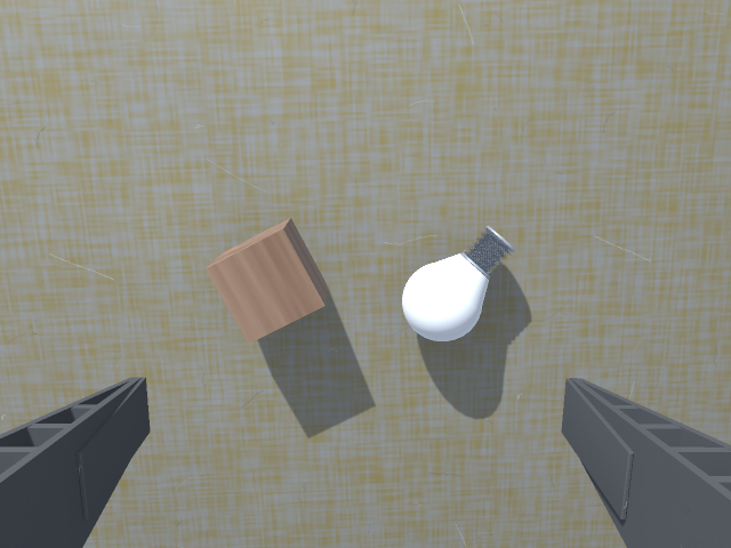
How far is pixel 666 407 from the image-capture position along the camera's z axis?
301mm

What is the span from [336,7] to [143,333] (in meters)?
0.170

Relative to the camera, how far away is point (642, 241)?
0.282 meters

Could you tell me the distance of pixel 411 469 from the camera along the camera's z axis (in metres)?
0.304

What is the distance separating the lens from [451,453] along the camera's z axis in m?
0.302

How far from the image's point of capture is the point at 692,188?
0.278 m

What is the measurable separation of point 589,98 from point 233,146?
159mm

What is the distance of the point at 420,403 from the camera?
11.65 inches

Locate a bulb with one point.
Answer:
[452, 290]

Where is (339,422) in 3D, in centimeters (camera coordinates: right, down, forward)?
(-1.3, 7.3, 29.7)

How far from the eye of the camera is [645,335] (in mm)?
292

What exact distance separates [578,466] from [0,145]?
12.23 inches

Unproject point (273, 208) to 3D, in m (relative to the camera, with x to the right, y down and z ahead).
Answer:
(-0.041, -0.030, 0.272)

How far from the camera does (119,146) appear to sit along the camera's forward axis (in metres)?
0.264

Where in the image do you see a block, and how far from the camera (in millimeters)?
[268,281], 243 millimeters

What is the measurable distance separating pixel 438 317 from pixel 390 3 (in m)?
0.134

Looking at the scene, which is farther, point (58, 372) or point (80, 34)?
point (58, 372)

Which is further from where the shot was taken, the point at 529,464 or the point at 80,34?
the point at 529,464
